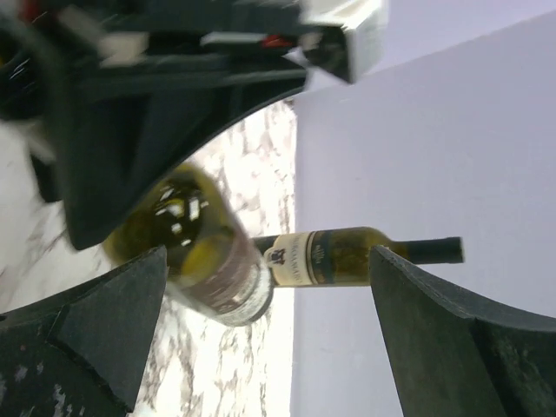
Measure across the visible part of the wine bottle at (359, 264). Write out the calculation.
Physical size ≈ 7.0 cm
Edge pixels: (356, 228), (362, 285)
Size in pixels = √((362 − 356)² + (285 − 228)²) = 57 px
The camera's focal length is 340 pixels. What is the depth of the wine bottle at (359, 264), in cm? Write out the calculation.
Distance = focal length × physical size ÷ size in pixels = 340 × 7.0 ÷ 57 = 41.8 cm
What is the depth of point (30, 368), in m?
0.067
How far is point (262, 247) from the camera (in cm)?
47.0
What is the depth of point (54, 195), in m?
0.152
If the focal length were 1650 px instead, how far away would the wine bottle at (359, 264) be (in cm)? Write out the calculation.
Distance = focal length × physical size ÷ size in pixels = 1650 × 7.0 ÷ 57 = 202.6 cm
